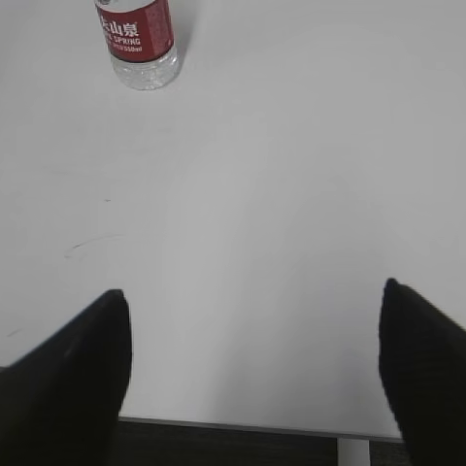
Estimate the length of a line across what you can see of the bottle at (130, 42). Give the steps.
Actual span ~ 5.9 cm
Edges: (107, 47), (172, 36)
Span in the image = sqrt((172 - 107)**2 + (47 - 36)**2) = 66 px
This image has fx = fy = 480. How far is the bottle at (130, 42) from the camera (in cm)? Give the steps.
Distance = focal length * actual span / span in the image = 480 * 5.9 / 66 = 42.9 cm
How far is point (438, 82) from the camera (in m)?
0.480
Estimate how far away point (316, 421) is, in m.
0.306
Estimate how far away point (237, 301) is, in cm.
34.9
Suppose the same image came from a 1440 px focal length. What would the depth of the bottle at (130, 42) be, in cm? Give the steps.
Distance = focal length * actual span / span in the image = 1440 * 5.9 / 66 = 128.7 cm
